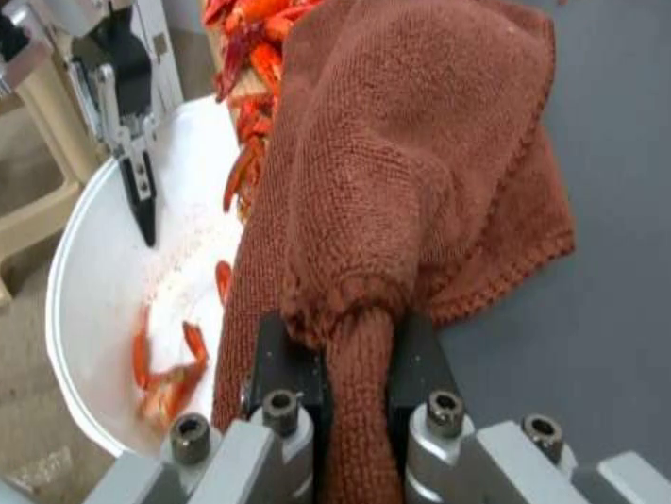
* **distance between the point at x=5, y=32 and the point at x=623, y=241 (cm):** 33.3
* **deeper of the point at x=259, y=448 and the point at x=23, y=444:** point at x=23, y=444
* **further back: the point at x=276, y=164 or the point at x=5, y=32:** point at x=5, y=32
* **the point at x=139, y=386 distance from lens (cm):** 33.2
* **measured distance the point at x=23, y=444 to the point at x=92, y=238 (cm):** 70.7
